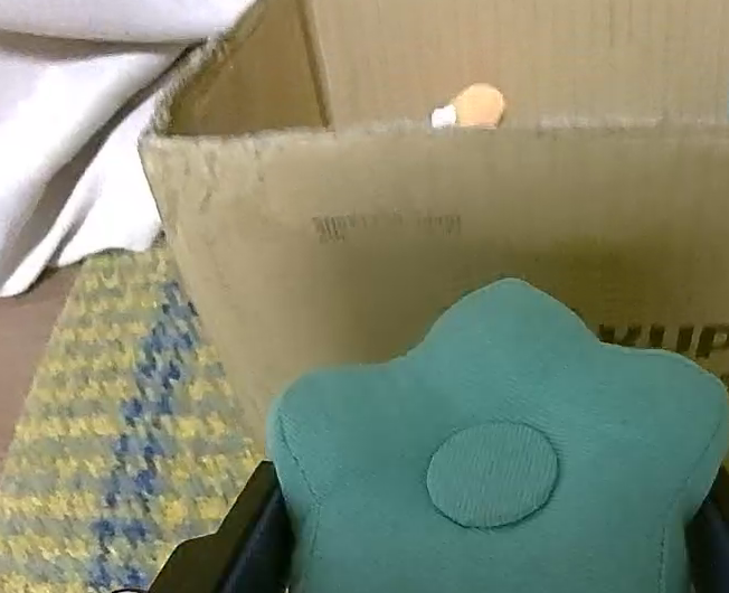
Question: Which is further off, the surface at x=141, y=523 or the surface at x=693, y=513?
(A) the surface at x=141, y=523 (B) the surface at x=693, y=513
Answer: A

Question: Looking at this photo, what's the depth of the surface at x=419, y=209?
(A) 6.2 cm (B) 14.5 cm (C) 9.5 cm
Answer: B

Question: Distance to the surface at x=83, y=24 exceeds distance to the surface at x=300, y=272 by how much?
(A) 17.7 cm (B) 9.0 cm (C) 12.6 cm
Answer: A

Question: Which is farther from the spot the photo was taken from, the surface at x=157, y=422 or the surface at x=494, y=345?
(A) the surface at x=157, y=422 (B) the surface at x=494, y=345
Answer: A

